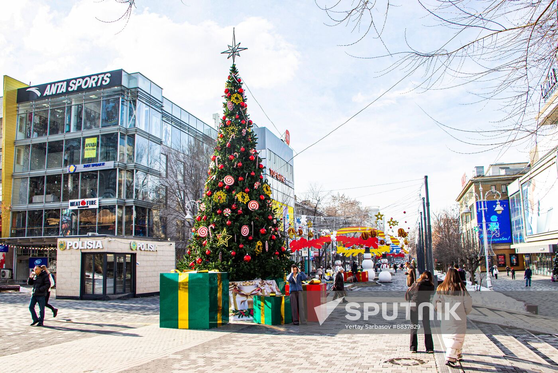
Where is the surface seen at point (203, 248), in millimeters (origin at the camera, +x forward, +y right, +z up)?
(13531, -2459, -2005)

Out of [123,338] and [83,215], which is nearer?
[123,338]

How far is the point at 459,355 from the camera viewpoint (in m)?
6.78

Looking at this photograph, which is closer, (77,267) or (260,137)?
(77,267)

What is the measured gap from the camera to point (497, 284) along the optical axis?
111 ft

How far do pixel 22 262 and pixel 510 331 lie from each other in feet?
128

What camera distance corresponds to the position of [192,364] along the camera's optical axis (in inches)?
287

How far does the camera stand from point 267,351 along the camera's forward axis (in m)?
8.34

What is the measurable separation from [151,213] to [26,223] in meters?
10.2

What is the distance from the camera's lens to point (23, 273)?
37000 millimetres

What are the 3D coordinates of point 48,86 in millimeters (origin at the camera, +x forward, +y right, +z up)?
(33188, -18409, 7971)

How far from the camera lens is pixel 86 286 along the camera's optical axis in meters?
22.2

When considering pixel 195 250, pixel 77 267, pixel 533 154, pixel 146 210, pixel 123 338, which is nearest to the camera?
pixel 533 154

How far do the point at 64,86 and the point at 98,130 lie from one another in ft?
17.8

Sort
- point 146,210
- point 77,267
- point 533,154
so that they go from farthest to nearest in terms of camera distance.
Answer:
point 146,210
point 77,267
point 533,154

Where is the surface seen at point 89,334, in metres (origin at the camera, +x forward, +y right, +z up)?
(10.80, -4.94, -3.85)

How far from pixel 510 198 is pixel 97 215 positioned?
52913 millimetres

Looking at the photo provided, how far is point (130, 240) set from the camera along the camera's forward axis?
23.6 m

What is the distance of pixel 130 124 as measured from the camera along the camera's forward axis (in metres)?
30.3

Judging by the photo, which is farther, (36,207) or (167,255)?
(36,207)

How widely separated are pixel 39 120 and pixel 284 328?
102ft

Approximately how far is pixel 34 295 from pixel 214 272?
17.7 ft

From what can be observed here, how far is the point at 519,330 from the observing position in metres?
10.8
